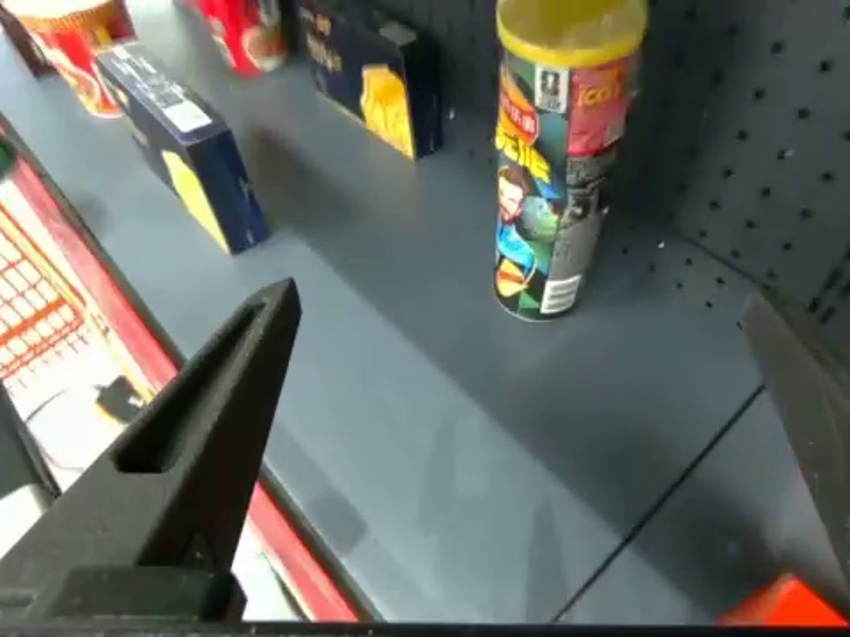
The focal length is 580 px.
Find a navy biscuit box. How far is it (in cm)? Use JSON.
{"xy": [181, 133], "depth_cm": 37.9}
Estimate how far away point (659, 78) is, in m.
0.336
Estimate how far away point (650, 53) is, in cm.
33.1
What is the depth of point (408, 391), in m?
0.382
